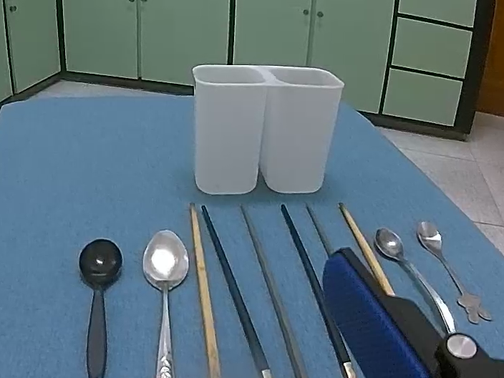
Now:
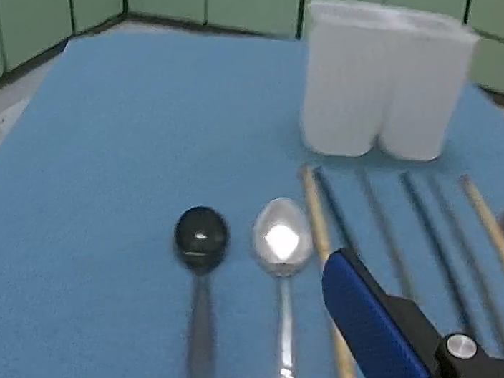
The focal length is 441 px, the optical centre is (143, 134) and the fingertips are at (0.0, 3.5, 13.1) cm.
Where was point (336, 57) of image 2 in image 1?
[215, 113]
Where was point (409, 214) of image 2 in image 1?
[286, 237]
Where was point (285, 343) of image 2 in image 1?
[164, 338]
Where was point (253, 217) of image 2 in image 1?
[143, 245]
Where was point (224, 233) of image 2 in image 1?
[118, 258]
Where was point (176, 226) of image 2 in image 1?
[80, 254]
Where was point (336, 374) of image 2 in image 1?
[206, 361]
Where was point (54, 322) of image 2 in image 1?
out of view
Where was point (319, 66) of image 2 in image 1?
[202, 121]
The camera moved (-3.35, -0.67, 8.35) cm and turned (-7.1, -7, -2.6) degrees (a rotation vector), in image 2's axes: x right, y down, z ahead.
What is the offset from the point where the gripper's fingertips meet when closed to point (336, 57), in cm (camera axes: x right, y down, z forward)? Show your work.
Same point in image 1: (215, 113)
Lens distortion: too large to triangulate
Depth by eye: about 32.2 cm
Right of the camera: about 15.3 cm
Down from the camera: about -6.1 cm
From the fingertips = (right, down, depth) - fingertips = (15.3, -6.1, 32.2) - (0.0, 3.5, 13.1) = (15.3, -9.6, 19.1) cm
If I closed now, would that point be between the fingertips? no
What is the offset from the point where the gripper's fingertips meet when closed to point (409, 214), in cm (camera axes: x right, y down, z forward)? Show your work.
Same point in image 1: (286, 237)
Lens distortion: too large to triangulate
Depth by eye: about 29.5 cm
Right of the camera: about 20.8 cm
Down from the camera: about 6.2 cm
From the fingertips = (right, down, depth) - fingertips = (20.8, 6.2, 29.5) - (0.0, 3.5, 13.1) = (20.8, 2.7, 16.4) cm
If I closed now, would that point be between the fingertips? no
